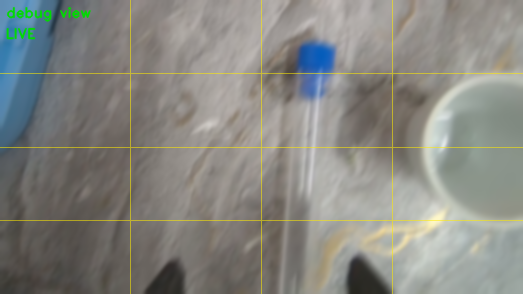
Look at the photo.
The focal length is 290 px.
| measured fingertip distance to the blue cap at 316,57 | 7.8 centimetres |
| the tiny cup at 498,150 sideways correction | 8.9 centimetres right |
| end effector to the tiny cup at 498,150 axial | 2.9 centimetres |
